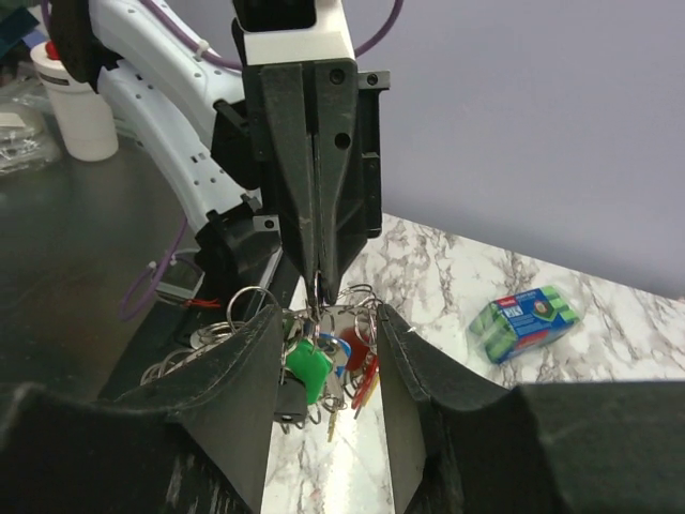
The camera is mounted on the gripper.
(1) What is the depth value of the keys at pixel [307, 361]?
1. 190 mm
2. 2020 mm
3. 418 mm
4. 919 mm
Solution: 1
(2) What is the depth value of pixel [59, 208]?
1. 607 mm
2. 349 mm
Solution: 1
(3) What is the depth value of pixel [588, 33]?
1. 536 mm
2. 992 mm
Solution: 1
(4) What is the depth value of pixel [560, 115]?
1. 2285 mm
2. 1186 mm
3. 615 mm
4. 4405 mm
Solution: 3
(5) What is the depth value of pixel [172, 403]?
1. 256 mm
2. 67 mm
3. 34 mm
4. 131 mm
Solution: 2
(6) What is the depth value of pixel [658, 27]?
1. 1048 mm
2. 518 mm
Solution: 2
